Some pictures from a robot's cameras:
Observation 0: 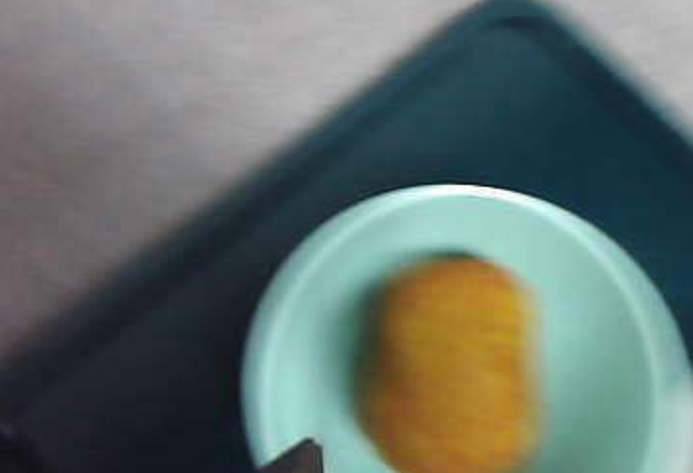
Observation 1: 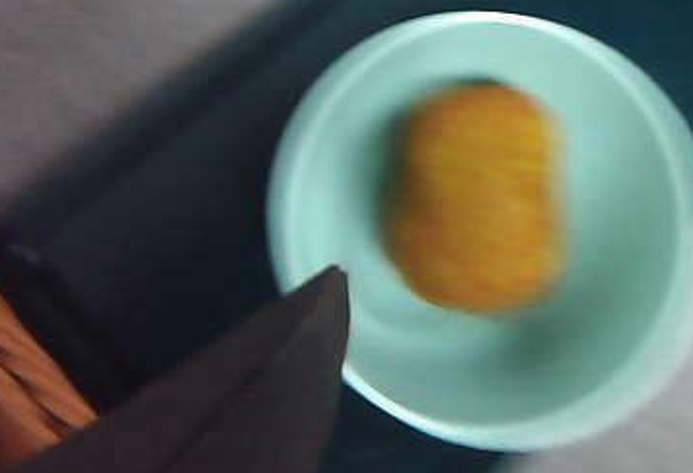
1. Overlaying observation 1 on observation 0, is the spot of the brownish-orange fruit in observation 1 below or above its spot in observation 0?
Above
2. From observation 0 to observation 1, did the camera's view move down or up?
Down
